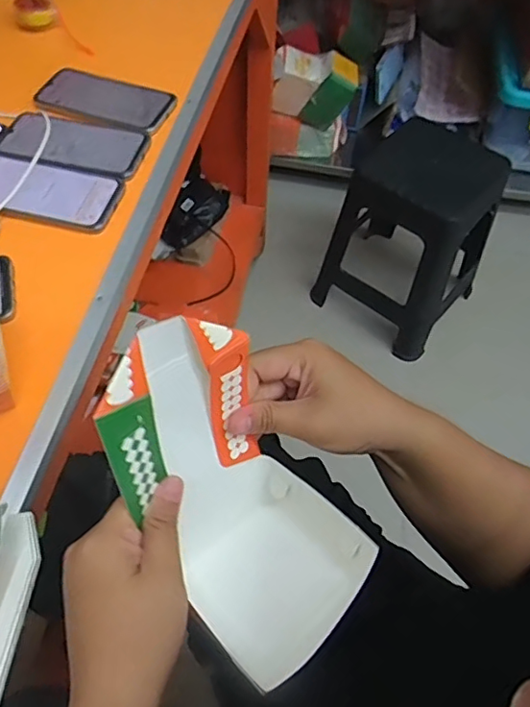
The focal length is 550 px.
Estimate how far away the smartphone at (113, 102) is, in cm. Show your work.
Edge pixels: (42, 85), (167, 116)
Real size across the view ≈ 16.5 cm
Apparent size = √((167 − 42)² + (116 − 85)²) = 129 px
Distance from the camera = focal length × real size ÷ apparent size = 550 × 16.5 ÷ 129 = 70.3 cm
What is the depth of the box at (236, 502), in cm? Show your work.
Edge pixels: (135, 339), (323, 643)
Real size across the view ≈ 23.5 cm
Apparent size = √((323 − 135)² + (643 − 339)²) = 357 px
Distance from the camera = focal length × real size ÷ apparent size = 550 × 23.5 ÷ 357 = 36.2 cm
